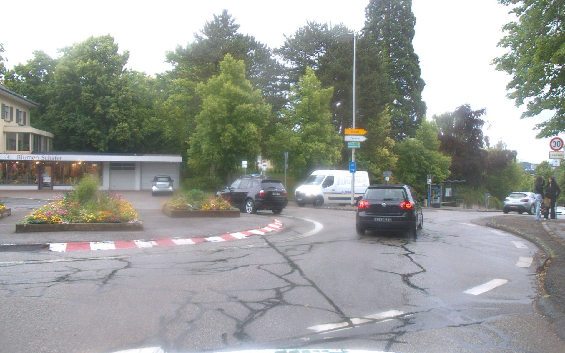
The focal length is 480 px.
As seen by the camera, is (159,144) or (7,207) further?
(159,144)

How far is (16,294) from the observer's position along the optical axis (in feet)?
20.4

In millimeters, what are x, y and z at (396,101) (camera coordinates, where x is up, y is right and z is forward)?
(8349, 13369, 57849)

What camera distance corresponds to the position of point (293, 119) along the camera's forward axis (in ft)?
139

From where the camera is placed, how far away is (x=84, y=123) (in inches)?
2183

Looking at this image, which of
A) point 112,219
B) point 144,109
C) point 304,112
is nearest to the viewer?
point 112,219

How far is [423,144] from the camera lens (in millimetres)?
51315

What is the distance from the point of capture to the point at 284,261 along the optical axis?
910 cm

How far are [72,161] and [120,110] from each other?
1723cm

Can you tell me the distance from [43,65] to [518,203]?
58.4 m

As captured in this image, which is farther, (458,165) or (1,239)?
(458,165)

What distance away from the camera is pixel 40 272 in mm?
7804

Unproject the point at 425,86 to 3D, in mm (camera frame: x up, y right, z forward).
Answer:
(10750, 17850, 61546)

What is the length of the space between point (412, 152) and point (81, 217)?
41613 mm

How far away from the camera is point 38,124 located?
57.4 meters

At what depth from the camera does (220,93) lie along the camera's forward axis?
38.0 metres

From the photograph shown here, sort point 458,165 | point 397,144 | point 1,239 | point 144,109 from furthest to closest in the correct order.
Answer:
1. point 144,109
2. point 458,165
3. point 397,144
4. point 1,239

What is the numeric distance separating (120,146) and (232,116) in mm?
25821

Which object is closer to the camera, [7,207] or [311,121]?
[7,207]

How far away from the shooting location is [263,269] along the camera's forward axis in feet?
27.5

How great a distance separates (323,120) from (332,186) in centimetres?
1109

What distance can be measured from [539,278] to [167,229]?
9119 millimetres

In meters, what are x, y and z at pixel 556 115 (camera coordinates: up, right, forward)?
(1.53, 7.41, 13.06)
